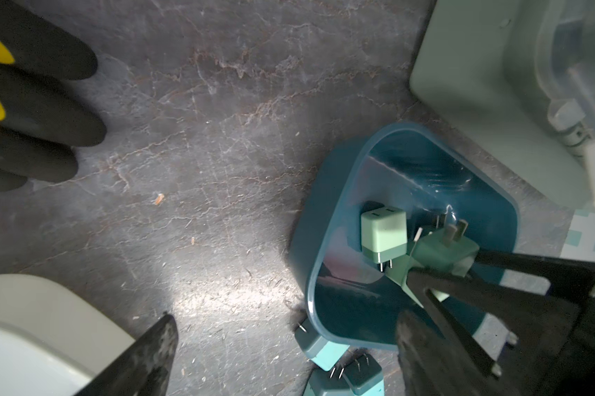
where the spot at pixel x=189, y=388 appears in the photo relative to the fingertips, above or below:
Below
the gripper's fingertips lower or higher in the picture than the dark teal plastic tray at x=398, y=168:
Lower
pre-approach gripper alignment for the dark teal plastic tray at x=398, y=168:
Right: 4.7 inches, up: 0.3 inches
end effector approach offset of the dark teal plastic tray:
6.8 inches
